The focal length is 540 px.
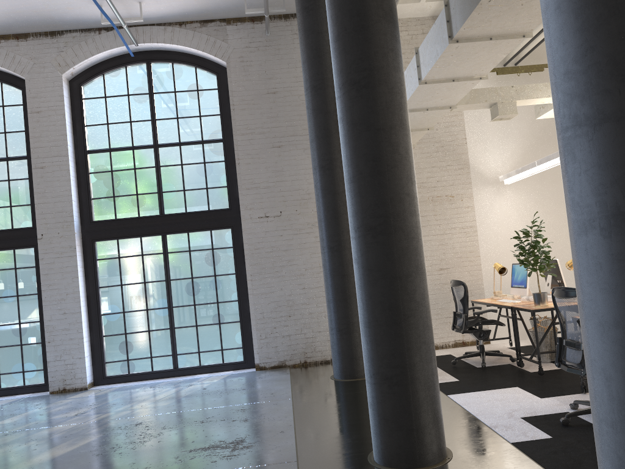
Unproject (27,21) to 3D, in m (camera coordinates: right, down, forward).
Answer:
(-4.14, -3.21, 7.86)

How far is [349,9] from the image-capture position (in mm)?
3881

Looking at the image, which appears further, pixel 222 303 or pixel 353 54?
pixel 222 303

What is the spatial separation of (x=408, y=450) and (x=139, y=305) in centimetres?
577

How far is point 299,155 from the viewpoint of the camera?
8.33 m

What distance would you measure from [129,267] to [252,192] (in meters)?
2.24

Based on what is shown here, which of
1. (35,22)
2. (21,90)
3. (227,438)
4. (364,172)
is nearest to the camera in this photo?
(364,172)

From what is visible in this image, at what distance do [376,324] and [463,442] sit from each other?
4.01 feet

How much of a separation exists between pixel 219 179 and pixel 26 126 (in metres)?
3.06

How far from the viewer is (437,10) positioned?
8.38m

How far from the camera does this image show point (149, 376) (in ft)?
27.2

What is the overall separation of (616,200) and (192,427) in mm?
5140

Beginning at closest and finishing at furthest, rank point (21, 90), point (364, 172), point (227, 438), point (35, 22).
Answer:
1. point (364, 172)
2. point (227, 438)
3. point (35, 22)
4. point (21, 90)

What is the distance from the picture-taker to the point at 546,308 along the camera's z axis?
592cm

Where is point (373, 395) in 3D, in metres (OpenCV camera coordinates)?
(0.43, 1.09, 3.86)

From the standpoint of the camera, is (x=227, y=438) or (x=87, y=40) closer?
(x=227, y=438)

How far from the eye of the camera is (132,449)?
15.8 feet

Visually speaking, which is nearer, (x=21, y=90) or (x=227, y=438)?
(x=227, y=438)

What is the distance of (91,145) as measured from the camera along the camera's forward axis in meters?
8.48

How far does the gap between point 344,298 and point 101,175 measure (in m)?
4.41

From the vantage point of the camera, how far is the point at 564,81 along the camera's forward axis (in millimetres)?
968

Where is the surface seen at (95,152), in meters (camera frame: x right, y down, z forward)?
(-3.39, -1.41, 8.46)

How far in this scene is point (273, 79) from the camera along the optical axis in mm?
8374
